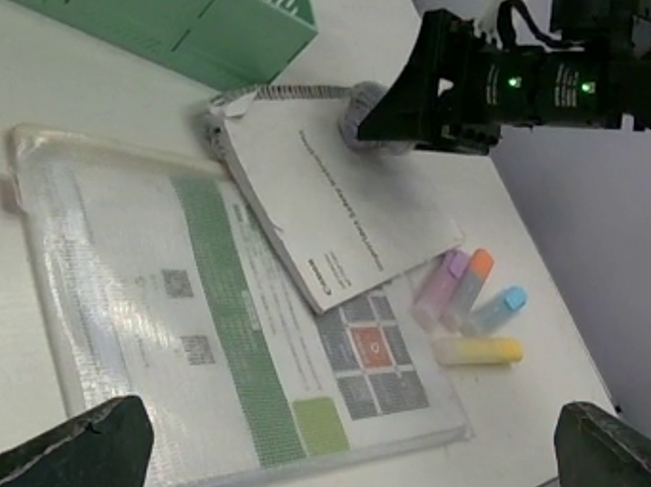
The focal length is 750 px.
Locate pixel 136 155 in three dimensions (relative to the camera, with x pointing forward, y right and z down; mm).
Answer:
(511, -124, -57)

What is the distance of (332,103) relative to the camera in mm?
687

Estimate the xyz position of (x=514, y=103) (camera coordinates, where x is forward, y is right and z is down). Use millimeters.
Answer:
(573, 144, -105)

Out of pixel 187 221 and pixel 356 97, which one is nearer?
pixel 187 221

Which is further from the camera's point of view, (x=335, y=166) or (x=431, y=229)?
(x=431, y=229)

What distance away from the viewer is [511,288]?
745 millimetres

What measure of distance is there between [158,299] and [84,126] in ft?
0.420

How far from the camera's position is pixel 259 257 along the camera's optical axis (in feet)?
1.767

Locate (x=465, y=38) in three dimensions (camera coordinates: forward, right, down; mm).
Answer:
(589, 108, -156)

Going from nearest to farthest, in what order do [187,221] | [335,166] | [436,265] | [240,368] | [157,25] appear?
1. [240,368]
2. [187,221]
3. [157,25]
4. [335,166]
5. [436,265]

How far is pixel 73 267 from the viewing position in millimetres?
433

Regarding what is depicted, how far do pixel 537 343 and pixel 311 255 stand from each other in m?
0.307

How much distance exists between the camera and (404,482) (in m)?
0.519

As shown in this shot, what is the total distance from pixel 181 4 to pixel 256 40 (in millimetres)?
62

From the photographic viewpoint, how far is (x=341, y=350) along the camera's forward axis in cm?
54.4

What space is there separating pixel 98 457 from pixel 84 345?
0.300 m

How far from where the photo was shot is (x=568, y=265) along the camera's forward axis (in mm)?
906

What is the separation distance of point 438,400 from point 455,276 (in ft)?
0.446

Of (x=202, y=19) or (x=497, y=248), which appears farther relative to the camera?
(x=497, y=248)

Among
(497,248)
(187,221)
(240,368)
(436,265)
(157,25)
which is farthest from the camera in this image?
(497,248)

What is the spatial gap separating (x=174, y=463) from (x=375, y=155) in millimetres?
379

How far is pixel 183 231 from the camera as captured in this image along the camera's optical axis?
0.504m

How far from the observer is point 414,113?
2.001 feet
